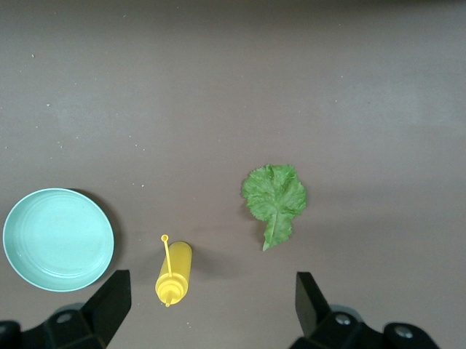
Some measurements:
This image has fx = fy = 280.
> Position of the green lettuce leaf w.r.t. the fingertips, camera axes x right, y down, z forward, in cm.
(8.6, -2.8, 37.6)
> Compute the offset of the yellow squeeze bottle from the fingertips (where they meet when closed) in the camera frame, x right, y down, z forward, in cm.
(-7.9, 9.5, 24.0)
